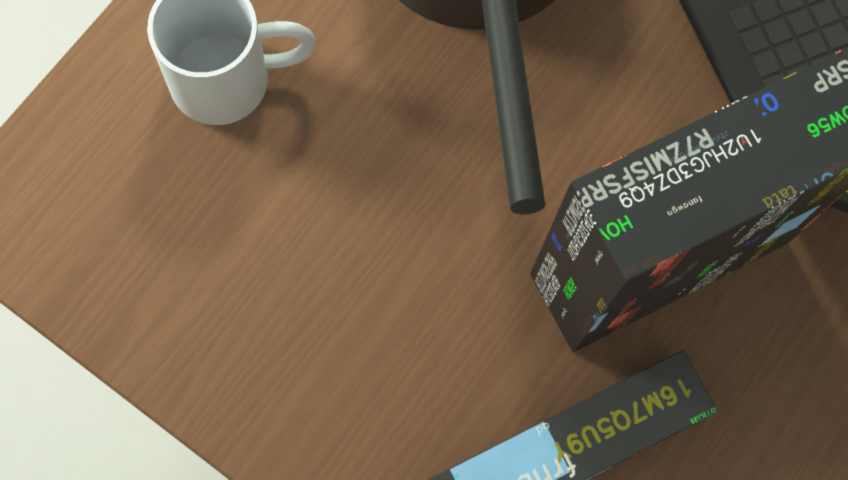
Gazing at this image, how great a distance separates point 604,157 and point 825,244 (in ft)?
0.54

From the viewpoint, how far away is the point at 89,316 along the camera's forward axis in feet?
3.07

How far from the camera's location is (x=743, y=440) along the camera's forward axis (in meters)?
0.93

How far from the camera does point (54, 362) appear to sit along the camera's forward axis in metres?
1.65

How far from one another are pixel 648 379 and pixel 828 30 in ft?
0.97

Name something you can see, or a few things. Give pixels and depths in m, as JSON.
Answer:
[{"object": "box", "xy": [696, 203], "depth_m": 0.744}]

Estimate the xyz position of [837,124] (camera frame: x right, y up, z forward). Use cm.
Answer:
(22.7, 6.3, 75.8)

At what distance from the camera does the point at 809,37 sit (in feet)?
3.25

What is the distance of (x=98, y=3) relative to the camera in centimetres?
177.4

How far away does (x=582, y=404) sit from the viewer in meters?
0.89

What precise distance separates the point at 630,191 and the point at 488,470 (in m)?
0.23

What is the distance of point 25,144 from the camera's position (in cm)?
96.5

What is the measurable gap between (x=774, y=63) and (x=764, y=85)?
1.8 cm

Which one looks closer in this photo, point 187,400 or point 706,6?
point 187,400

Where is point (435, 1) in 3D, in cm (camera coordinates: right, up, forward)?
(0.8, 16.6, 96.3)

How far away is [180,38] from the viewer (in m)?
0.96

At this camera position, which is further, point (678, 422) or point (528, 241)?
point (528, 241)

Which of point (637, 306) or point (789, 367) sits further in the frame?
point (789, 367)
